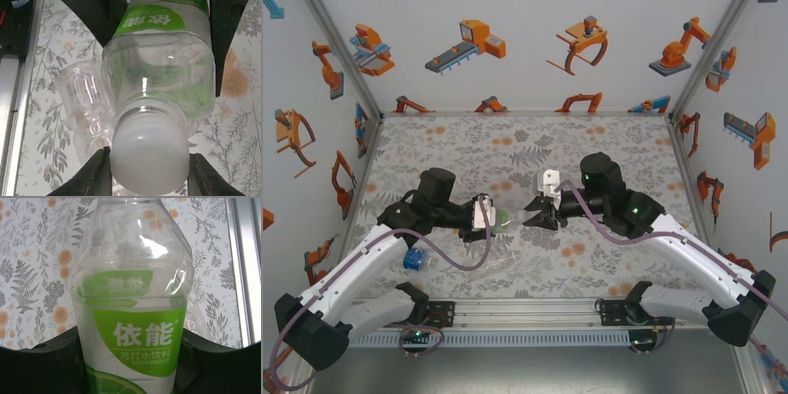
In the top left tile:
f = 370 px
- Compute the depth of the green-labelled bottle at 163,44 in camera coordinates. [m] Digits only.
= 0.178
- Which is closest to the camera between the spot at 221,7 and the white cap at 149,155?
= white cap at 149,155
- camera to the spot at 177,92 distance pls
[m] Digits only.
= 0.174
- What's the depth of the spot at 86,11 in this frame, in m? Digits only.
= 0.205
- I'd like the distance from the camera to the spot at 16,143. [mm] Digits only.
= 435
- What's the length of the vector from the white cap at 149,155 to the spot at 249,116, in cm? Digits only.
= 35.6
